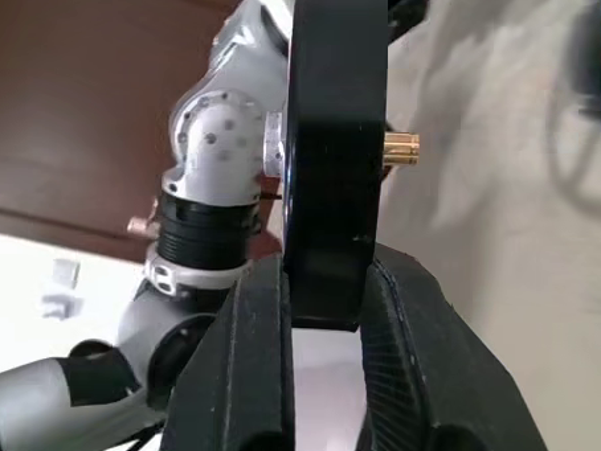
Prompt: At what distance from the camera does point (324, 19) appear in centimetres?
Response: About 8.7 cm

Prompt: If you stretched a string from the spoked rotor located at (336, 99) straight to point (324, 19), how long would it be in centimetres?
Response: About 1.5 cm

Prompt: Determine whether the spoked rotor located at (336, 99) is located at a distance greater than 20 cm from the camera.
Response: No

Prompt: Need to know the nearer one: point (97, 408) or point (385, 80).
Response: Point (385, 80)

